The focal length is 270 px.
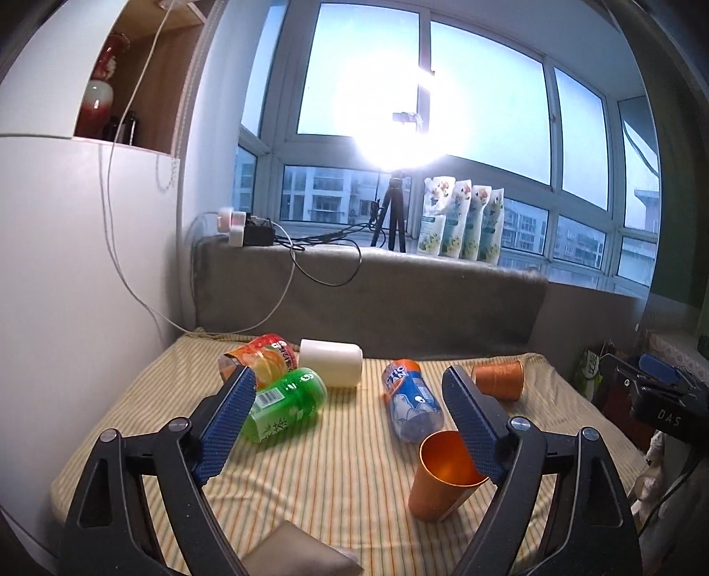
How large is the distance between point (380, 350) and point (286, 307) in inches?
8.50

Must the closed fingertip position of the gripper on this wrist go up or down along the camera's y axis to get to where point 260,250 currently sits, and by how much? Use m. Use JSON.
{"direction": "up", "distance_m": 0.124}

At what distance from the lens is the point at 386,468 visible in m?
0.266

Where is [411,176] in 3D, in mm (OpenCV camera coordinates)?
(304, -577, 1220)

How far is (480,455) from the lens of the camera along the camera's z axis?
2.87 inches

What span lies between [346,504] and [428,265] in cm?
45.4

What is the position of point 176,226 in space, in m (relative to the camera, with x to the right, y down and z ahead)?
(-0.388, -0.152, 0.510)

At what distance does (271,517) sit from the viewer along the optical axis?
0.615ft

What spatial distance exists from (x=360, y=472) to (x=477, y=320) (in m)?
0.439

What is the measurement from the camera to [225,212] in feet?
1.666

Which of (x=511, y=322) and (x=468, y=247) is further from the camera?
(x=468, y=247)

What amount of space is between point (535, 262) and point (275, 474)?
162.1 cm

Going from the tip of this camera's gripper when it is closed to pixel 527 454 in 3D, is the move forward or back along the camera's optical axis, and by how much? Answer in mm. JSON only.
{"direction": "back", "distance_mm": 74}

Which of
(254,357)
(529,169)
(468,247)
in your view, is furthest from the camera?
(529,169)

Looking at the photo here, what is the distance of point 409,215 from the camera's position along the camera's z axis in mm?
1289

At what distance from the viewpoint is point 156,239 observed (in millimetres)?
440

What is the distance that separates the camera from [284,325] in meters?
0.552

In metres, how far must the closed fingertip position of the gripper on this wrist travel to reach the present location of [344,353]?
0.280

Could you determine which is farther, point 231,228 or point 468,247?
point 468,247

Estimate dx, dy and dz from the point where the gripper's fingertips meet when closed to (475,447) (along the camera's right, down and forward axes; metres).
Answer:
(0.045, 0.019, -0.053)

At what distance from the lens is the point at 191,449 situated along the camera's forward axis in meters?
0.065

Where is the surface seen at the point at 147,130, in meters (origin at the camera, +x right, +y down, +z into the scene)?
(-0.465, -0.378, 0.412)

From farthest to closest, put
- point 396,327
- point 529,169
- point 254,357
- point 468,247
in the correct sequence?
1. point 529,169
2. point 468,247
3. point 396,327
4. point 254,357

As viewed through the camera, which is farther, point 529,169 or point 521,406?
point 529,169

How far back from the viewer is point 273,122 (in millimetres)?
1064

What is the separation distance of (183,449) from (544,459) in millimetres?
109

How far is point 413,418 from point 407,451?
0.050m
